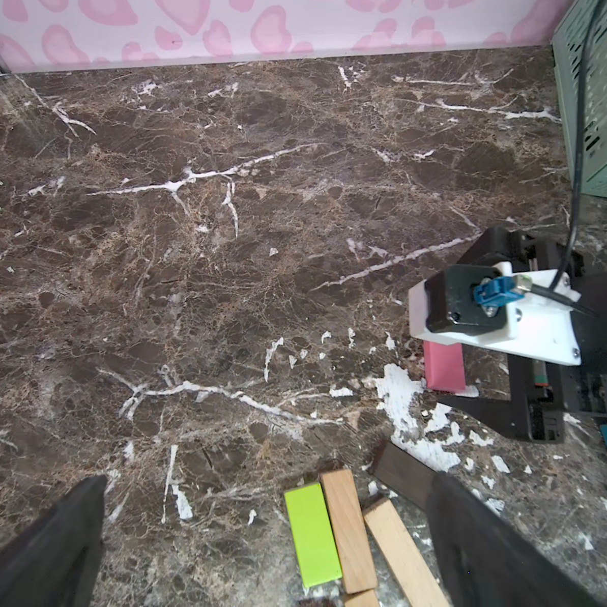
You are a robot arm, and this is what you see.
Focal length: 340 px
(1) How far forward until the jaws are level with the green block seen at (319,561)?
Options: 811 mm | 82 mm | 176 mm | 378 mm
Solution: 82 mm
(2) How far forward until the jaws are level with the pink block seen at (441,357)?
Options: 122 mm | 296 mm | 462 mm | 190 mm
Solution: 190 mm
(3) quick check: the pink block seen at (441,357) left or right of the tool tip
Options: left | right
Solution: right
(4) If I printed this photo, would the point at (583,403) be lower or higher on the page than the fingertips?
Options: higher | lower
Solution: higher
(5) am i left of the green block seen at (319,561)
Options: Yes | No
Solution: Yes
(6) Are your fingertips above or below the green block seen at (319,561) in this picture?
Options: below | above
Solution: above
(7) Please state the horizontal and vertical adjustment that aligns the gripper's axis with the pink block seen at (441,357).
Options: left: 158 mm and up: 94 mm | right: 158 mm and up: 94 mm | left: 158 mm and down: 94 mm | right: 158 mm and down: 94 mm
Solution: right: 158 mm and down: 94 mm
